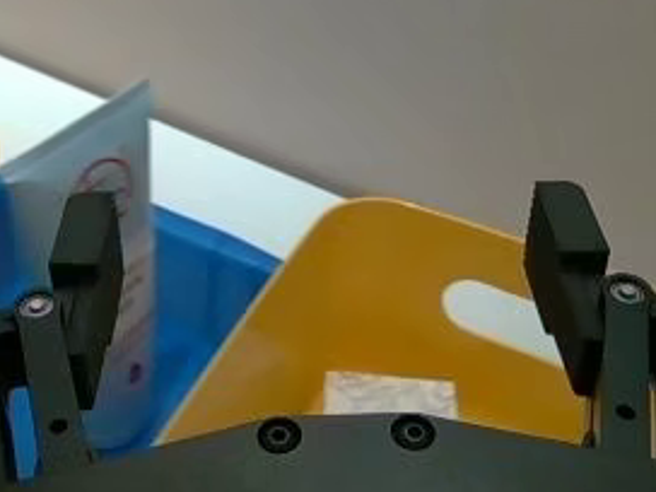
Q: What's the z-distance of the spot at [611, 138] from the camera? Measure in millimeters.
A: 477 mm
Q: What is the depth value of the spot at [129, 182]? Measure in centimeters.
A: 36.8 cm
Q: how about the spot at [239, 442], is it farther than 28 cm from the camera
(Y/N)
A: N
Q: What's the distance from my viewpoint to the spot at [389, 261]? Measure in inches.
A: 17.7 in
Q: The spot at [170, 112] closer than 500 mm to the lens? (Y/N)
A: N
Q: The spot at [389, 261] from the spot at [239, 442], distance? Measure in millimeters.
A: 330 mm
